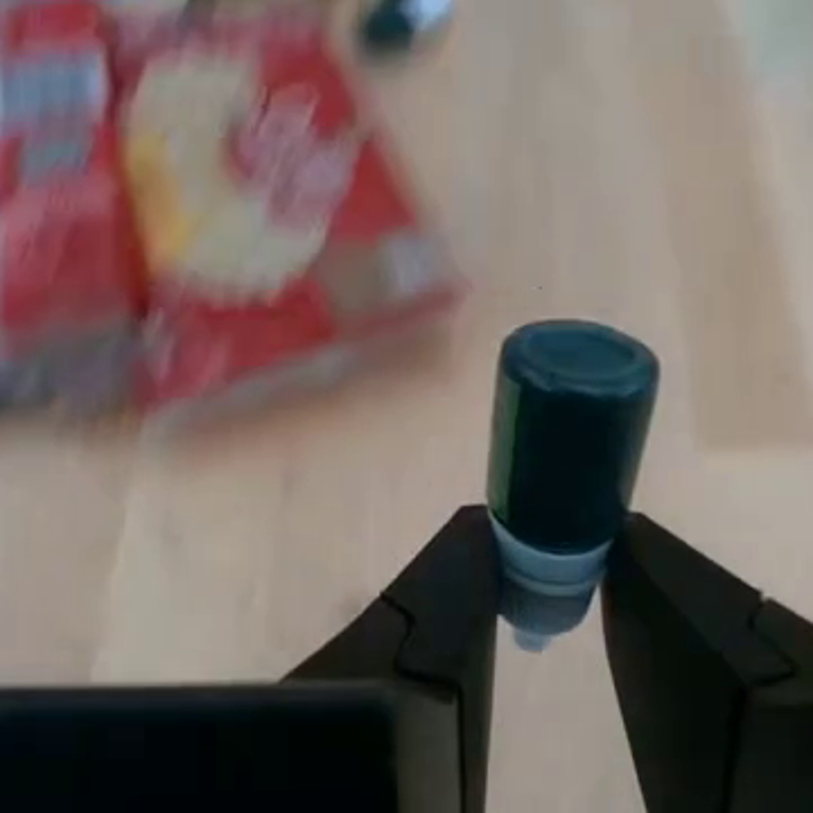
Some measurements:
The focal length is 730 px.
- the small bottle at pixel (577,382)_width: 1.7 cm
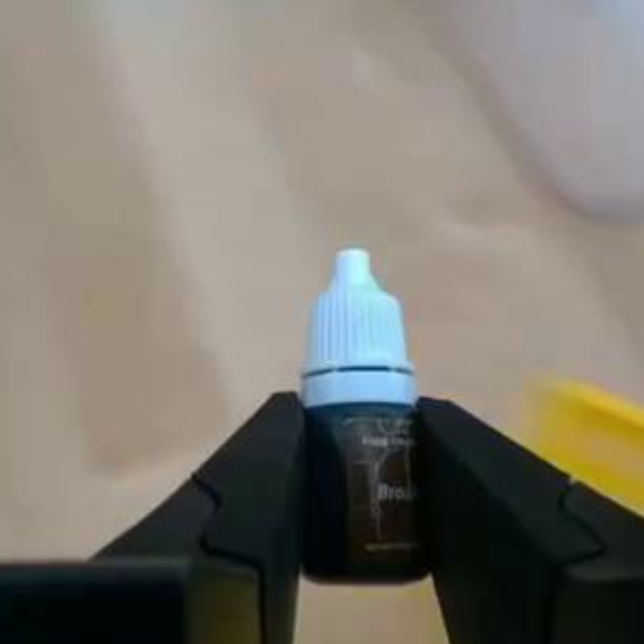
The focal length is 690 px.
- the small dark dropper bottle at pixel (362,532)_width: 1.5 cm
